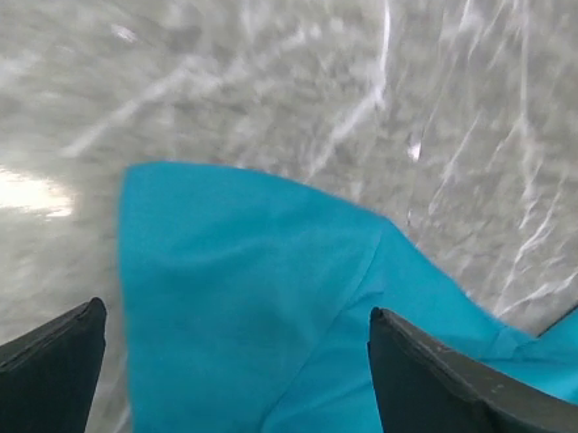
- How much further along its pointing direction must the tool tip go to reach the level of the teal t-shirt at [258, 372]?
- 1.5 inches more.
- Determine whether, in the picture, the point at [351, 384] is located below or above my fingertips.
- The point at [351, 384] appears below the fingertips in the picture.
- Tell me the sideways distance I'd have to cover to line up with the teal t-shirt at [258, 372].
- Something like 0.3 inches right.
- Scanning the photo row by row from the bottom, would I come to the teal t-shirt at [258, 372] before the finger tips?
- Yes.
